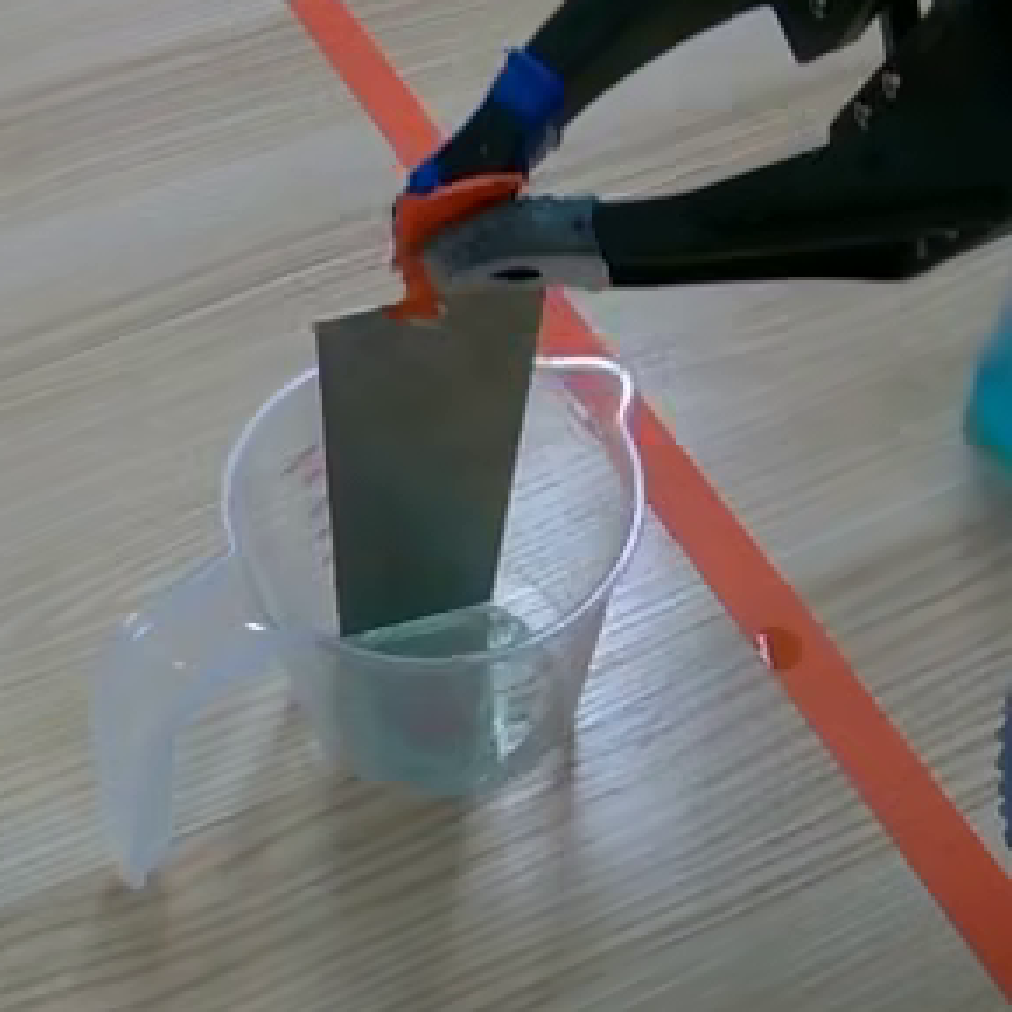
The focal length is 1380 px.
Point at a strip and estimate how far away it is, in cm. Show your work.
Pixel: (432, 456)
Edge pixels: (328, 469), (517, 454)
Span in the image = √((517 - 328)² + (469 - 454)²) = 190 px
True span ≈ 4.0 cm
Depth = focal length × true span / span in the image = 1380 × 4.0 / 190 = 29.1 cm
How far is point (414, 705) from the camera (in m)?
0.309
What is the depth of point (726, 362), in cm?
43.7
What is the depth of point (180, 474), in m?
0.422
